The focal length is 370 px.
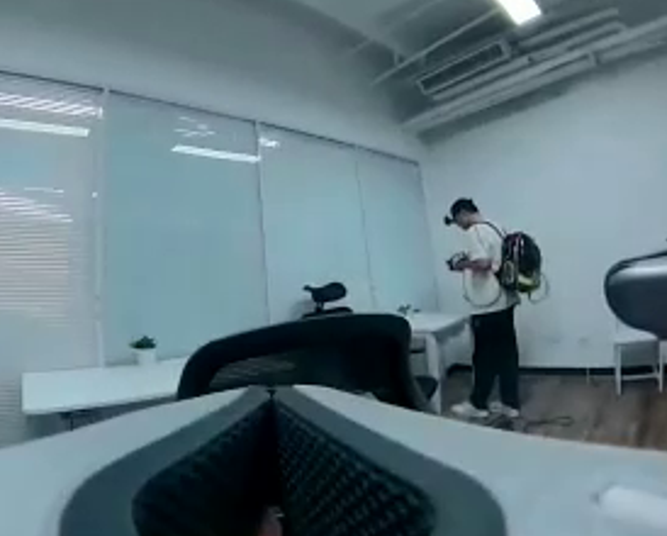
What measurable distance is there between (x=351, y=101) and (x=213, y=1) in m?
1.617

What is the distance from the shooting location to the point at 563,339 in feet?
11.505

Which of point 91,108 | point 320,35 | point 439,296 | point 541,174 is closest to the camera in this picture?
point 91,108

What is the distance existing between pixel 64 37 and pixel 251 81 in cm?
139.9

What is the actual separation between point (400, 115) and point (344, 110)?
980 millimetres

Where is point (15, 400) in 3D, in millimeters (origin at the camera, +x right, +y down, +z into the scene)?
(-1586, 753, 1450)

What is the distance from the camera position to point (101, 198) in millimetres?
1800

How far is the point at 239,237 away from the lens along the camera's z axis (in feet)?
8.085

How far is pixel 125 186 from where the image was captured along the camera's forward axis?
1902 millimetres

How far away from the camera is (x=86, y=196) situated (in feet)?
5.703

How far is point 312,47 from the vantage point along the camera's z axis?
9.999 feet

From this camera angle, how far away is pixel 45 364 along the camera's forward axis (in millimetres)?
1575

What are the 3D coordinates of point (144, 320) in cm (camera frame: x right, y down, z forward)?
(-109.1, 33.3, 198.3)

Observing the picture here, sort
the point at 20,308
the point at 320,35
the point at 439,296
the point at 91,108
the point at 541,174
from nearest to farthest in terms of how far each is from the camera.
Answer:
the point at 20,308 < the point at 91,108 < the point at 320,35 < the point at 541,174 < the point at 439,296

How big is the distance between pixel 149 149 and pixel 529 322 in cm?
382.1

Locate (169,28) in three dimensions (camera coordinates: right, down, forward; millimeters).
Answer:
(-1113, -1670, 2053)

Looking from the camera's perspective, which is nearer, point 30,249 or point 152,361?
point 30,249

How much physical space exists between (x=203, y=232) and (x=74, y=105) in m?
1.129

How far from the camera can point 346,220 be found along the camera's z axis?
10.611 feet

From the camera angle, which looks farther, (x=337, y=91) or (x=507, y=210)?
(x=507, y=210)

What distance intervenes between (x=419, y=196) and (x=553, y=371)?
2.331 metres

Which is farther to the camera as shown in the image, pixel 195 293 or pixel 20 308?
pixel 195 293

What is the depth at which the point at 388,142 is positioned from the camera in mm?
3765
